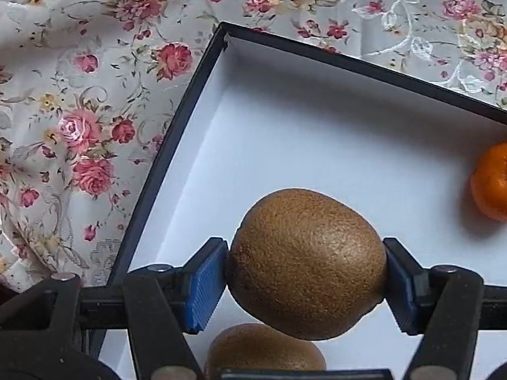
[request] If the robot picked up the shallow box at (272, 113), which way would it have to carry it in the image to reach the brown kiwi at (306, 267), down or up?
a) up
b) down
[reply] b)
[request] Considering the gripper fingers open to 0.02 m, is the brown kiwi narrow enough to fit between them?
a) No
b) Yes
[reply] a)
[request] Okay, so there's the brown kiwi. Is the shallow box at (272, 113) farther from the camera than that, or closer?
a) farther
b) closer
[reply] a)
